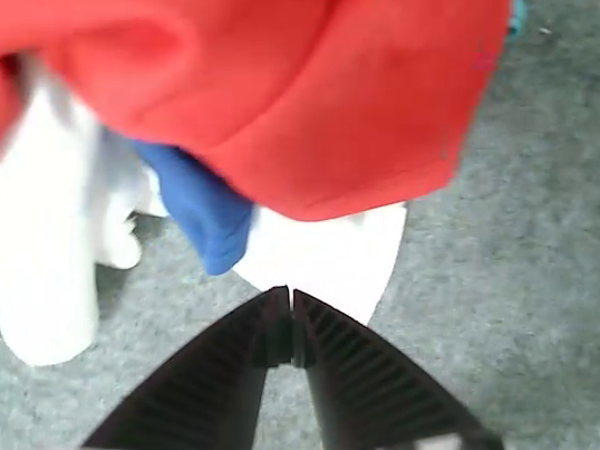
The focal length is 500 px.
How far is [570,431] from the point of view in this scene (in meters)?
0.24

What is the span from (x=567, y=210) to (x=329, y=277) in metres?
0.10

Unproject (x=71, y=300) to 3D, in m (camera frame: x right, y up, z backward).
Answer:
(-0.080, -0.027, -0.182)

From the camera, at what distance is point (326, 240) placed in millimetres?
185

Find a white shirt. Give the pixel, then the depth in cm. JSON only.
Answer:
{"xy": [322, 252], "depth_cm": 19.1}

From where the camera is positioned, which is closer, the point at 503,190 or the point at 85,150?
the point at 85,150

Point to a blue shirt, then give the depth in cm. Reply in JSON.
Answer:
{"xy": [201, 208], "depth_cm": 14.6}

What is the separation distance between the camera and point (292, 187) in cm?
13.9

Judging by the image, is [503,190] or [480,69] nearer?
[480,69]

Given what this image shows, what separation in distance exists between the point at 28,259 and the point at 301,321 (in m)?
0.09

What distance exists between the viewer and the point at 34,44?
0.09 metres

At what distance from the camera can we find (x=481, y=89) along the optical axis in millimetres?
170

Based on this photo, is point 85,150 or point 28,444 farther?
point 28,444

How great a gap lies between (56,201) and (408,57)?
107mm

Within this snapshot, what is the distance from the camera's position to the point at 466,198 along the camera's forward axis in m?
0.21

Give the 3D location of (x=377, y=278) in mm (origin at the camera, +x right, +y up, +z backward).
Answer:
(33, -23, -215)

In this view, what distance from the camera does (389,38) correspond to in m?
0.14

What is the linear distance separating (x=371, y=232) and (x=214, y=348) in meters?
0.10

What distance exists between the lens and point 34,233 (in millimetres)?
150
